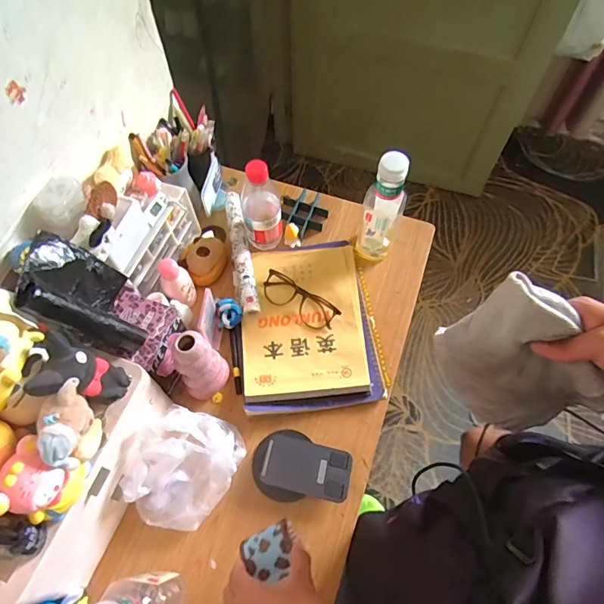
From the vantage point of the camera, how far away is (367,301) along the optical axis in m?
0.73

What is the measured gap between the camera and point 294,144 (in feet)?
7.31

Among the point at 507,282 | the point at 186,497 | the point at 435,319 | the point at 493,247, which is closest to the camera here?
the point at 507,282

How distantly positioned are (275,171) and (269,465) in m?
1.72

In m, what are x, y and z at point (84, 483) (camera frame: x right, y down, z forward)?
(-0.227, 0.189, 0.455)

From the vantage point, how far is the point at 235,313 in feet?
2.26

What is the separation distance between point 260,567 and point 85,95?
24.21 inches

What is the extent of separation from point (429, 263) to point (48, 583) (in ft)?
4.97

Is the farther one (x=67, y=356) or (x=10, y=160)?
(x=10, y=160)

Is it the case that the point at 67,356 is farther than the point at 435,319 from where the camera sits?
No

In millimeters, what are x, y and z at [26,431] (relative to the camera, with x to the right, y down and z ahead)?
(-283, 132, 448)

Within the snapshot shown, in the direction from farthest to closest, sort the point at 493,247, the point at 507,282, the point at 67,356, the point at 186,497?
the point at 493,247 > the point at 186,497 > the point at 67,356 > the point at 507,282

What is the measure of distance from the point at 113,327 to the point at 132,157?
1.070ft

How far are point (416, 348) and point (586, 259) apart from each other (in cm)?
74.8

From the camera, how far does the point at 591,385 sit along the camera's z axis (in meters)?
0.37

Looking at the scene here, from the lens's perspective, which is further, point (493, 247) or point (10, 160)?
point (493, 247)

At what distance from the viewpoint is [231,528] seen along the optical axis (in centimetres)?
58.5

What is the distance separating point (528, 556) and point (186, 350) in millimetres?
404

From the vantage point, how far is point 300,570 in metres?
0.43

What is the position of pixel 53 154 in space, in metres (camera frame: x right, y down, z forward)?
(-0.315, -0.186, 0.553)

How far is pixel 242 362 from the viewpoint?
0.68 m

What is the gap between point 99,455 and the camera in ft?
1.57

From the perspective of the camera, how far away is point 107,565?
1.858 feet
